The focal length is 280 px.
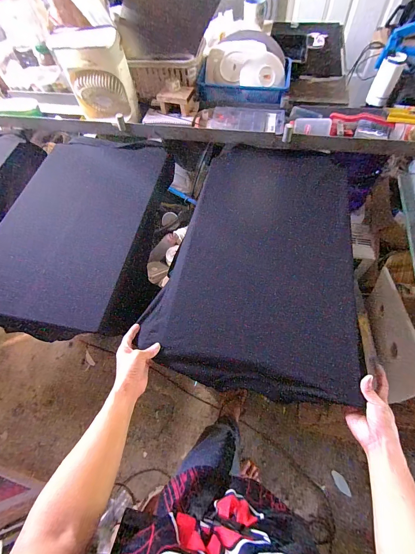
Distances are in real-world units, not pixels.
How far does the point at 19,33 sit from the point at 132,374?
1.393 metres

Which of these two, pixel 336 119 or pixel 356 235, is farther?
pixel 356 235

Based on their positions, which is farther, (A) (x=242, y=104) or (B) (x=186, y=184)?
(B) (x=186, y=184)

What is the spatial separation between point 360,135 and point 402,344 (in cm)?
76.7

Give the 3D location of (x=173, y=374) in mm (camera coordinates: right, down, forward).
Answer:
(-180, 510, 1460)

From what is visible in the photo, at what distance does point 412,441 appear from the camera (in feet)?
4.072

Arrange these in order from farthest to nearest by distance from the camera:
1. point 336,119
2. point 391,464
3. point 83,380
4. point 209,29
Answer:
1. point 83,380
2. point 209,29
3. point 336,119
4. point 391,464

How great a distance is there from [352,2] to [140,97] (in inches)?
71.46

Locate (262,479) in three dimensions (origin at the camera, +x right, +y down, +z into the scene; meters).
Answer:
(0.243, 0.893, 1.236)

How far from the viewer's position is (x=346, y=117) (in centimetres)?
90.0

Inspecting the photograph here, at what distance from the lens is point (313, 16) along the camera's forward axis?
193.1 cm

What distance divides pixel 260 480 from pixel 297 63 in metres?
1.724

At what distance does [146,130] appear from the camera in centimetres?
100.7

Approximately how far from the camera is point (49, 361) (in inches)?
60.64

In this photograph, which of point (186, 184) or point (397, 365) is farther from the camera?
point (186, 184)

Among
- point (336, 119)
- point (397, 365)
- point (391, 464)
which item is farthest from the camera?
point (397, 365)

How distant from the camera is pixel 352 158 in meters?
0.891

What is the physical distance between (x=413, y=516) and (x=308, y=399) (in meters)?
0.985

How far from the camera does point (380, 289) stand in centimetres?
116.1

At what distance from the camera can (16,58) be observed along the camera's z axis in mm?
1159

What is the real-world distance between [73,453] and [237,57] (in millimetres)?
1211

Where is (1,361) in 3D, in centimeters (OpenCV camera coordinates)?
(-114.9, 46.8, 155.4)

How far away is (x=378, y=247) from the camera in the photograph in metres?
1.181
